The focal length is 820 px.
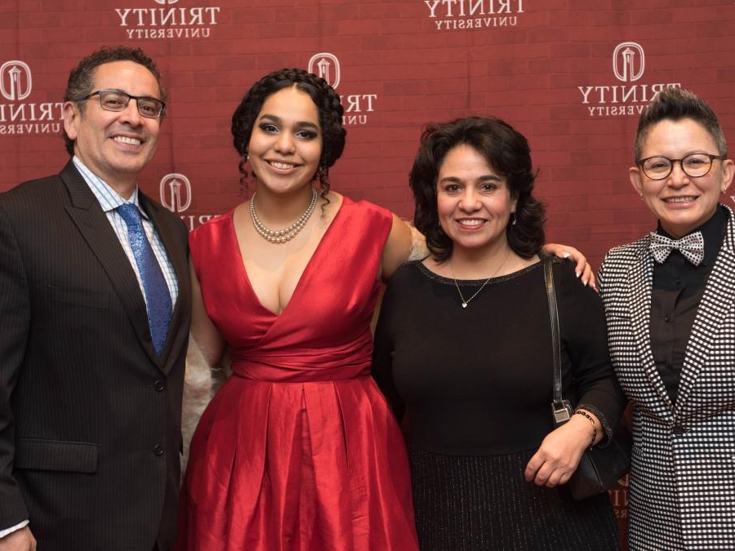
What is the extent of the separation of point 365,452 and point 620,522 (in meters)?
1.18

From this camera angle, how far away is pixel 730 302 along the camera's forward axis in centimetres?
167

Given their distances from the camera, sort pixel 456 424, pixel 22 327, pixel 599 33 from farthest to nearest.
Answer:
pixel 599 33
pixel 456 424
pixel 22 327

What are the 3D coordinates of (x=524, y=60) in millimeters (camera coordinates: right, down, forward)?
(488, -667, 2546)

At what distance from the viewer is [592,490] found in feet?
5.77

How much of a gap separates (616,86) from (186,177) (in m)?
1.37

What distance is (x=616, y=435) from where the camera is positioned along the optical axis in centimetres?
194

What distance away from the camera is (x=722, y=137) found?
5.80 feet

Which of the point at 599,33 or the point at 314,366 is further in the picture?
the point at 599,33

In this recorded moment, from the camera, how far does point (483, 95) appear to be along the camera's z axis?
2545mm

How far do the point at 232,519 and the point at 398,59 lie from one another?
1459mm

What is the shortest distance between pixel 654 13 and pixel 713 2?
0.18 meters

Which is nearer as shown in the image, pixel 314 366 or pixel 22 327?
pixel 22 327

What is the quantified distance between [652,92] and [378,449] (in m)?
1.45

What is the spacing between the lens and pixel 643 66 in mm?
2544

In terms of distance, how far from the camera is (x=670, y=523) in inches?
69.3

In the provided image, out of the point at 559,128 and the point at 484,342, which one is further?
the point at 559,128

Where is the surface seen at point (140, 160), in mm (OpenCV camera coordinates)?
(-505, -256, 1831)

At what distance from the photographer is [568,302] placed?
6.10 ft

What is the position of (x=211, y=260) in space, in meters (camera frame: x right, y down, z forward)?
(-0.38, -0.04, 2.00)

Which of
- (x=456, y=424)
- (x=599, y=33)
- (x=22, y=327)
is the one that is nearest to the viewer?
(x=22, y=327)

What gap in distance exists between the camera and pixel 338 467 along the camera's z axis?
186 centimetres

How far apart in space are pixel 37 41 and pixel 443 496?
1850mm
